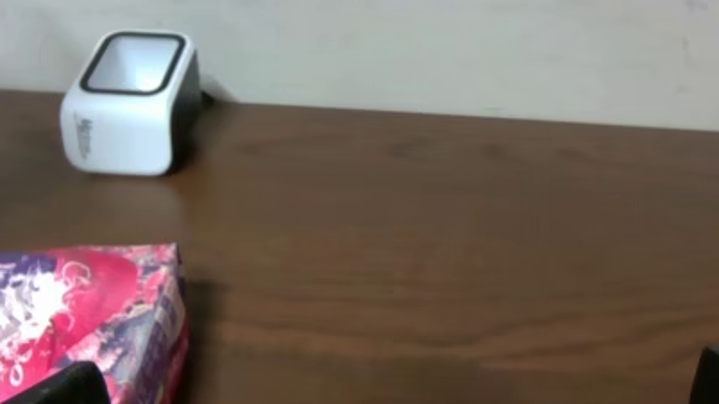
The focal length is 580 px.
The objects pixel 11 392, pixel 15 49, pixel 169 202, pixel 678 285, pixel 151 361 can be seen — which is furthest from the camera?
pixel 15 49

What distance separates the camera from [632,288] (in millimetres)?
369

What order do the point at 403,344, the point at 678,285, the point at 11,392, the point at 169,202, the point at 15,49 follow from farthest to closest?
1. the point at 15,49
2. the point at 169,202
3. the point at 678,285
4. the point at 403,344
5. the point at 11,392

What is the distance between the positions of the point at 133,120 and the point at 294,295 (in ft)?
0.66

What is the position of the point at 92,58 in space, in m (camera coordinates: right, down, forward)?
(-0.221, -0.119, 0.489)

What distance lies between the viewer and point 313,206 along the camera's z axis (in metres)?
0.45

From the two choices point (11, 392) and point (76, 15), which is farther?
point (76, 15)

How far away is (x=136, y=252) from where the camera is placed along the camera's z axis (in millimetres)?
309

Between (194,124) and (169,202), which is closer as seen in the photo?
(169,202)

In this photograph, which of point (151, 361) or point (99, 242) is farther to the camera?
point (99, 242)

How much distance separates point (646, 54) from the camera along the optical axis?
55.3 centimetres

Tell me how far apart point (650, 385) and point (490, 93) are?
0.35m

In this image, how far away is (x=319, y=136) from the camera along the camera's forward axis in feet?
1.80

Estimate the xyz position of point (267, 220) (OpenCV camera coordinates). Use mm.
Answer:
(-67, 14, 428)

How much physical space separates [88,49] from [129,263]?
0.39m

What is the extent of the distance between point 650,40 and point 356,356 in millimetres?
436

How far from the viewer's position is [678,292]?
366mm

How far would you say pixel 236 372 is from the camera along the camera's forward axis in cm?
30.9

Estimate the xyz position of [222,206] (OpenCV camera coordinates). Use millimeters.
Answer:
(-103, 3, 444)

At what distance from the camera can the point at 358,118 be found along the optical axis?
0.58 meters

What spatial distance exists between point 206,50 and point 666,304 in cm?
47.2

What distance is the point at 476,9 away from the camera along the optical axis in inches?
21.52

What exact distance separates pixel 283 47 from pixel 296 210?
8.42 inches
